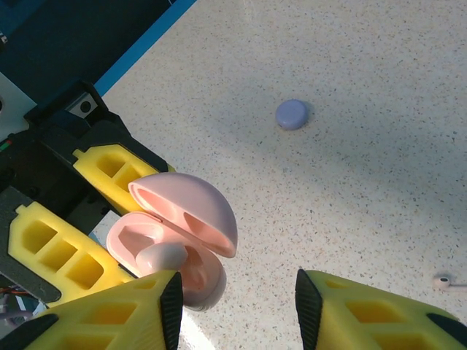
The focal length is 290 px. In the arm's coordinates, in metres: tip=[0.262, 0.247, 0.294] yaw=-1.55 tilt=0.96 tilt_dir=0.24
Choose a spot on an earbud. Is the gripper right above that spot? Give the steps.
Earbud: at (161, 257)
Where the gripper would land: (312, 309)
Error right in the picture ≈ -0.024 m
Error up in the picture ≈ 0.008 m
Picture right, in the arm's axes = (cos(yaw), sin(yaw)) = (cos(-1.55), sin(-1.55)) = (0.021, -1.000)
Picture up, in the arm's axes = (-sin(yaw), cos(yaw)) = (1.000, 0.021)
Move = error right × picture right + error up × picture up = -0.024 × (0.021, -1.000) + 0.008 × (1.000, 0.021) = (0.007, 0.024) m
Goal = tip + move = (0.262, 0.247) + (0.007, 0.024) = (0.269, 0.271) m
Distance to move = √(0.007² + 0.024²) = 0.025 m
Lined up (within 0.02 m)? 0.025 ≥ 0.02, so no
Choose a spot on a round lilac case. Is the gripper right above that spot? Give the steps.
Round lilac case: at (292, 114)
Where the gripper would land: (312, 309)
Error right in the picture ≈ 0.006 m (as if seen from straight overhead; perspective puts the point's pixel left of the landing spot)
Error up in the picture ≈ 0.268 m
Picture right, in the arm's axes = (cos(yaw), sin(yaw)) = (cos(-1.55), sin(-1.55)) = (0.021, -1.000)
Picture up, in the arm's axes = (-sin(yaw), cos(yaw)) = (1.000, 0.021)
Move = error right × picture right + error up × picture up = 0.006 × (0.021, -1.000) + 0.268 × (1.000, 0.021) = (0.268, 0.000) m
Goal = tip + move = (0.262, 0.247) + (0.268, 0.000) = (0.530, 0.247) m
Distance to move = √(0.268² + 0.000²) = 0.268 m
Lined up (within 0.02 m)? 0.268 ≥ 0.02, so no
